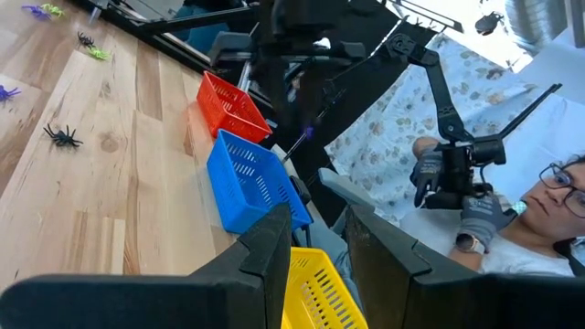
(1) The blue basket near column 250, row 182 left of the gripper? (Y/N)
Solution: Y
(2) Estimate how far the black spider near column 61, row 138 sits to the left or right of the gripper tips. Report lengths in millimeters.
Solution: Just about 249 millimeters left.
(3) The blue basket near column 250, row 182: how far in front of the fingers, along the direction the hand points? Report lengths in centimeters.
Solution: About 34.9 centimeters, forward only.
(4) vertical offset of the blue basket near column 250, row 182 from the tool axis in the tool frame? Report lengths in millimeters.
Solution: It's 132 millimeters down.
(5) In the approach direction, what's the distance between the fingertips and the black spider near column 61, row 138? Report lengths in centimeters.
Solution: Estimated 19.4 centimeters.
